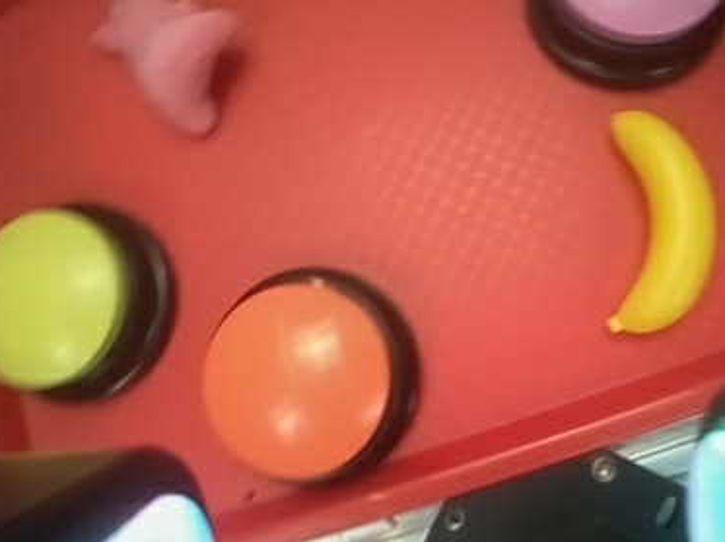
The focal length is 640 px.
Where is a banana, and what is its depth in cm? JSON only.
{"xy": [673, 179], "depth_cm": 24.8}
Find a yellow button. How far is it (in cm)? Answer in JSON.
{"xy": [47, 286], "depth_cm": 25.2}
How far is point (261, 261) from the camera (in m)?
0.280
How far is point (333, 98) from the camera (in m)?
0.288
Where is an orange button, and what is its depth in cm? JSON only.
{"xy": [298, 364], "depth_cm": 23.7}
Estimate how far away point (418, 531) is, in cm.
25.9
